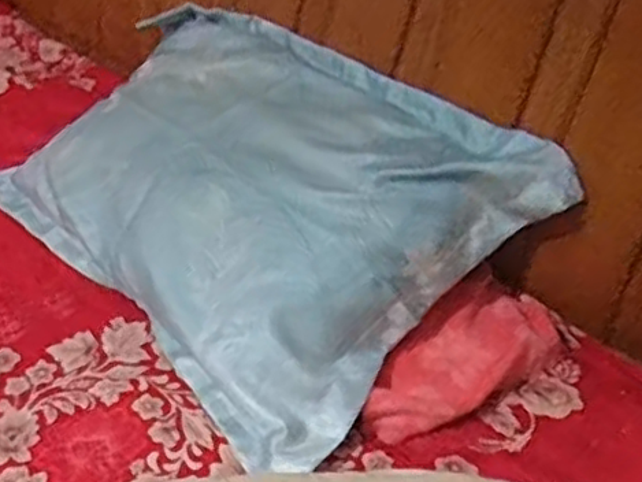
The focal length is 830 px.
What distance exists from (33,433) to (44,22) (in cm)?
98.0

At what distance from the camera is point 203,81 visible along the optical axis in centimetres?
110.4

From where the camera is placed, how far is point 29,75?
1520mm

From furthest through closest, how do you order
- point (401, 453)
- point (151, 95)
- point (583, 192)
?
1. point (151, 95)
2. point (583, 192)
3. point (401, 453)

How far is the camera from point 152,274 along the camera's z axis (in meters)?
0.942

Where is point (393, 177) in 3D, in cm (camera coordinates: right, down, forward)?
(8.0, -7.0, 93.0)

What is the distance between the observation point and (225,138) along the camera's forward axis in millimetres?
1022

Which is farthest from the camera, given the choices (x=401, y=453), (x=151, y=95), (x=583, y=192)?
(x=151, y=95)

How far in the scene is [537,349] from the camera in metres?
0.970

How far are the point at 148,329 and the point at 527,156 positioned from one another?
0.476 metres

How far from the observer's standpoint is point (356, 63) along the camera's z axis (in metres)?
1.099

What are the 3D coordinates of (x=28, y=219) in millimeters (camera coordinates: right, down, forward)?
(-420, -31, 1161)

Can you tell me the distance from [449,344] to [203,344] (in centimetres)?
28.1

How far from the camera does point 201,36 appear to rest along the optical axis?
4.079 ft

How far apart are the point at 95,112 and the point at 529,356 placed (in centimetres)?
65.0

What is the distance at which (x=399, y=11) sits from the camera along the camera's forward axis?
1.097m

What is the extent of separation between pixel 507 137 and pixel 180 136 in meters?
0.399

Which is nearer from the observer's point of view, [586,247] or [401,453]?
[401,453]

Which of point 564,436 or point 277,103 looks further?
point 277,103

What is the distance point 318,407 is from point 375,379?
7.4 cm

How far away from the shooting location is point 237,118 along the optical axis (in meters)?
1.041

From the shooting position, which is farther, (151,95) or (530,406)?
(151,95)

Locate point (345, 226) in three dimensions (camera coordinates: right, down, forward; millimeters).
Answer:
(26, -15, 894)
